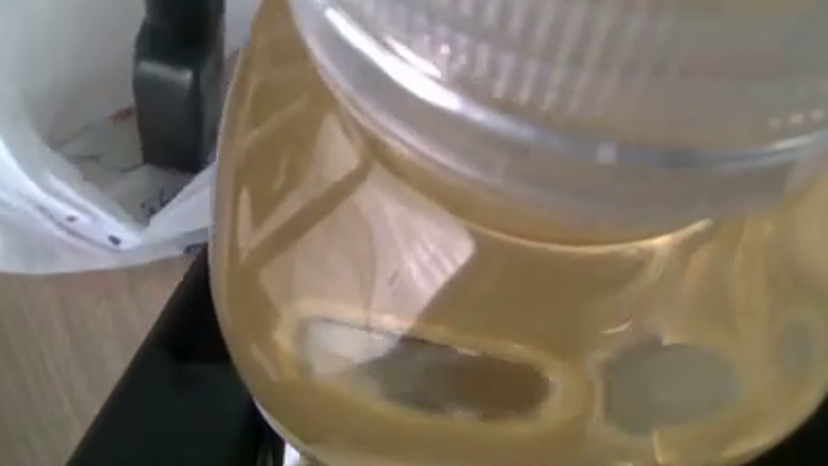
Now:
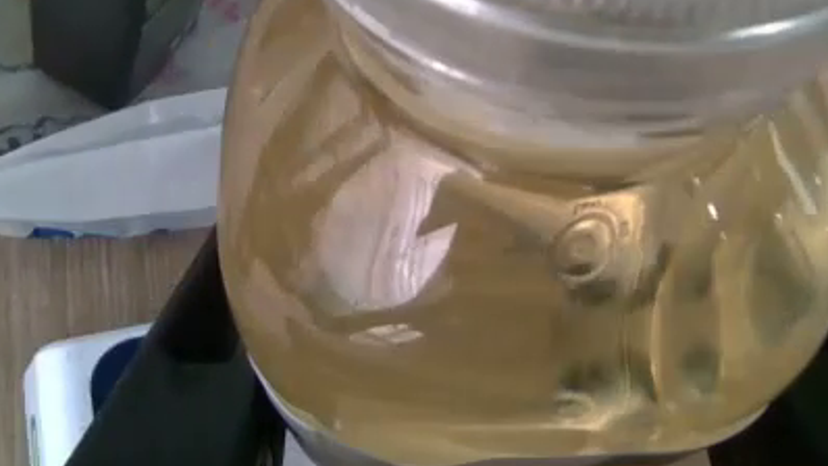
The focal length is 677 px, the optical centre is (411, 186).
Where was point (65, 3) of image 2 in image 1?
[158, 120]
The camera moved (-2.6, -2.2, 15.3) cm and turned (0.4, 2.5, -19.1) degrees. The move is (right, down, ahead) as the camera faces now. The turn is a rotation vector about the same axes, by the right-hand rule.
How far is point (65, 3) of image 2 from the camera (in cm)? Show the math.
Same point in image 1: (158, 120)
Lens distortion: small
Corrected for the turn = (158, 120) rotated by (-0.4, -2.5, 19.1) degrees = (160, 38)
Disparity in x = 160 - 65 = 95 px
Pixels from centre = 160 - 411 = -251 px
Depth = (focal length * move right - pixels from centre * move ahead) / disparity = (677 * (-2.6) - (-251) * 15.3) / 95 = (-1760.2 - (-3840.3)) / 95 = 2080.1 / 95 = 21.9 cm
